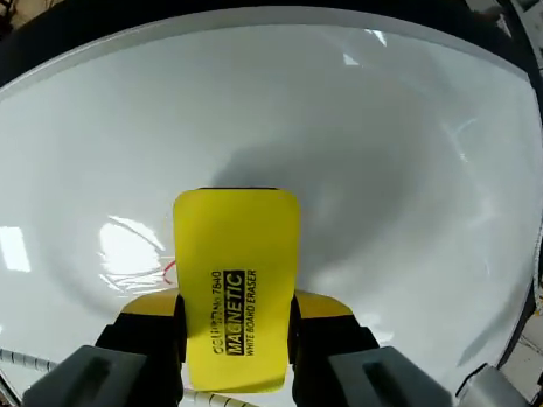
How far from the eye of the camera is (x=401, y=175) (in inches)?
5.90

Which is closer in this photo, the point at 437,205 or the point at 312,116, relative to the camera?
the point at 312,116

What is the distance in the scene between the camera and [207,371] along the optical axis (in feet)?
0.29

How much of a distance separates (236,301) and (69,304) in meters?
0.15

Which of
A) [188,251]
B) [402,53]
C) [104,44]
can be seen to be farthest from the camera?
[402,53]

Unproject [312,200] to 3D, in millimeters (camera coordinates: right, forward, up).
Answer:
(24, 143, 2)

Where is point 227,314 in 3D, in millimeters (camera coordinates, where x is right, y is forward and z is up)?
(-16, 87, -43)

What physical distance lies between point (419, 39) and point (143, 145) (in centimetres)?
22.4

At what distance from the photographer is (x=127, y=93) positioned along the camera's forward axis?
12.1 cm

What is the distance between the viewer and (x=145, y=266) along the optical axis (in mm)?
134

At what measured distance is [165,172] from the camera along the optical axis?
0.425 feet

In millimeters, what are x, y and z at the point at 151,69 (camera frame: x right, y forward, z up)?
(-71, 121, 82)

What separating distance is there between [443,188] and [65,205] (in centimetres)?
27.2

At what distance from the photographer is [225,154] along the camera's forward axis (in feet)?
0.44

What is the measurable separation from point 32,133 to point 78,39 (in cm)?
8.0

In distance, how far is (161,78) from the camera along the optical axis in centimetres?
12.3

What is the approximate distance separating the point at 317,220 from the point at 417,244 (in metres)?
0.09

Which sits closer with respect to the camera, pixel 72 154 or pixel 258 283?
pixel 258 283

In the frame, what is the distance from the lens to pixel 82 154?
120 millimetres

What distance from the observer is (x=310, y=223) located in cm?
14.4

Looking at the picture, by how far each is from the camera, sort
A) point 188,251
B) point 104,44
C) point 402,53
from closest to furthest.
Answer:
point 188,251 < point 104,44 < point 402,53

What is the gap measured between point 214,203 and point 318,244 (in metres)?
0.08

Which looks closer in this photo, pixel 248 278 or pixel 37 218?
pixel 248 278
